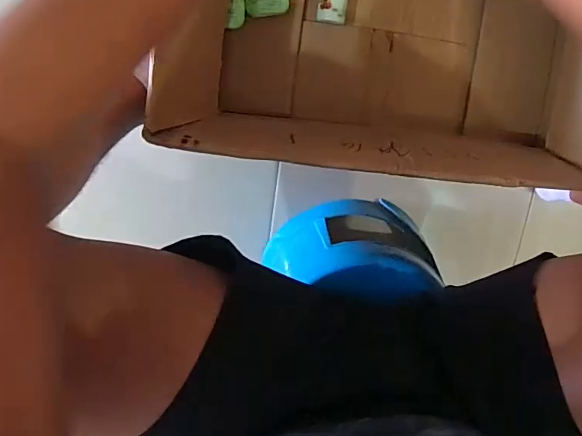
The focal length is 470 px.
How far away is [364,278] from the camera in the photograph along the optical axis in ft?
1.649

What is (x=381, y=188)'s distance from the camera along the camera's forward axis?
26.82 inches

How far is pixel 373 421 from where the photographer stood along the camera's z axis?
32.7 centimetres

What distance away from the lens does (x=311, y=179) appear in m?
0.673

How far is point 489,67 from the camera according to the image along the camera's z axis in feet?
1.951

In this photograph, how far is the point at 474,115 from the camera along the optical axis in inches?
24.35

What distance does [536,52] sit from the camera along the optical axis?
1.904 ft

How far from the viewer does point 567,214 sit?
0.661 meters

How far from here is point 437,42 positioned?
585 mm
